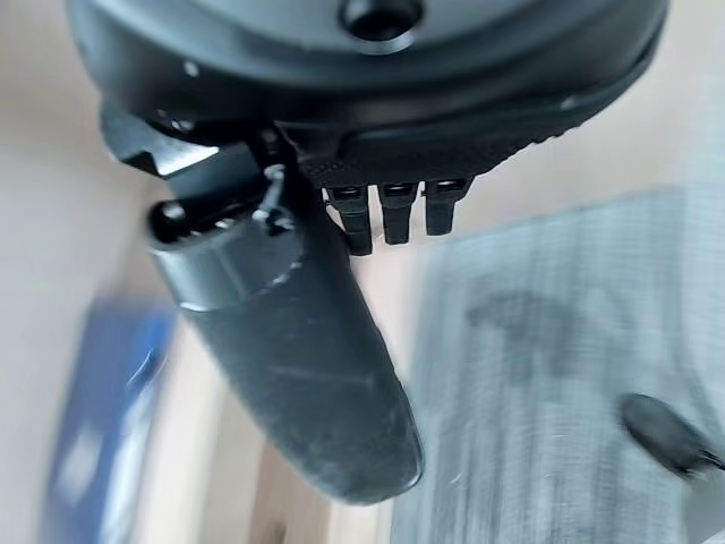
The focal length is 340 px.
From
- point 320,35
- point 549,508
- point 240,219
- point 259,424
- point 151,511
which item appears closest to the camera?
point 320,35

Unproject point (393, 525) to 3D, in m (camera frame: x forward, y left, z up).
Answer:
(0.636, -0.059, -0.448)

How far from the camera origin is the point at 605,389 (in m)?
0.517

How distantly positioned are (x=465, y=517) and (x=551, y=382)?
27.4 centimetres

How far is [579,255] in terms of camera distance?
574mm

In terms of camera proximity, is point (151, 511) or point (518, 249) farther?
point (518, 249)

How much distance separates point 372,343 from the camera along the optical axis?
0.087 metres

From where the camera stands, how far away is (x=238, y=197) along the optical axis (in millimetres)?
62

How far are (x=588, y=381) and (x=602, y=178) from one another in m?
0.336

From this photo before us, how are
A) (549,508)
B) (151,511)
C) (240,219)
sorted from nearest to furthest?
(240,219) < (151,511) < (549,508)

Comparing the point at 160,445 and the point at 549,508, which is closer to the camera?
the point at 160,445

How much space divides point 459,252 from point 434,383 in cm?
27.1

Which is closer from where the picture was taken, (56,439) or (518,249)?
(56,439)

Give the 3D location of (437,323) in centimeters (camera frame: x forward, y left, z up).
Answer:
(69.6, -15.5, -8.1)

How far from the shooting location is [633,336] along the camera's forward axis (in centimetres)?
51.0

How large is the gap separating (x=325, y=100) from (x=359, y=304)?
4.8 centimetres

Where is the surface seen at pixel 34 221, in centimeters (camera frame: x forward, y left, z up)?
(45.2, 43.3, 8.2)

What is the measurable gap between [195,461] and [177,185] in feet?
1.256

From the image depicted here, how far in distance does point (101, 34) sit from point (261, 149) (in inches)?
0.93

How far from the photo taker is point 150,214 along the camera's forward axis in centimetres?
6.4

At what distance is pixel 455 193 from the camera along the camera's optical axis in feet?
0.337

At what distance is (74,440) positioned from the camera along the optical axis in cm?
46.8

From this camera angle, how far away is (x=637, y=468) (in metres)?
0.478
